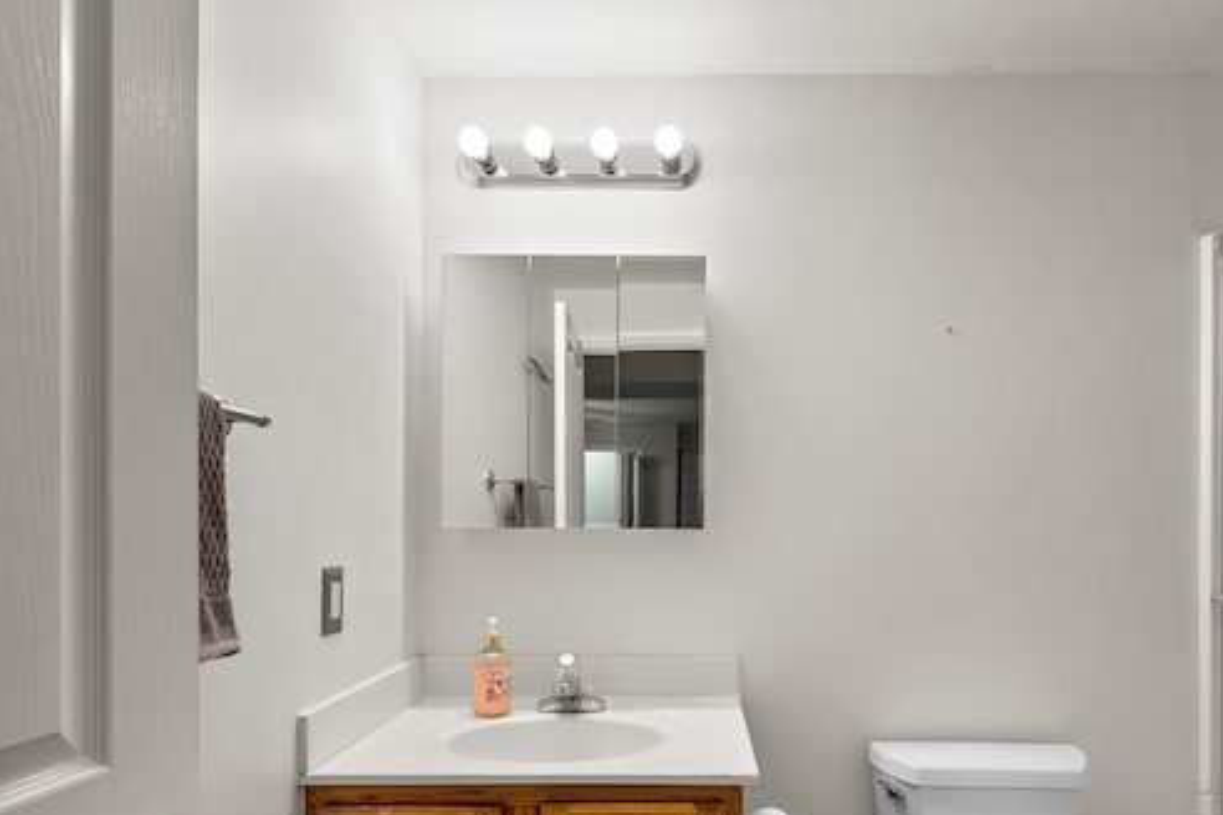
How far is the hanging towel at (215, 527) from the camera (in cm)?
104.1
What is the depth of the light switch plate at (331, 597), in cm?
154.8
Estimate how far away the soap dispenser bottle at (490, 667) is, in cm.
188.6
